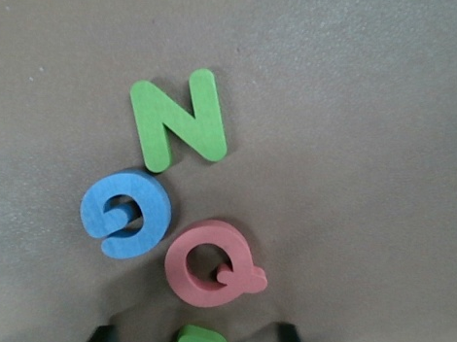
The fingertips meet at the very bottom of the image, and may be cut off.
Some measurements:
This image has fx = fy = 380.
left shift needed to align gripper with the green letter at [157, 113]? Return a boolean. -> True
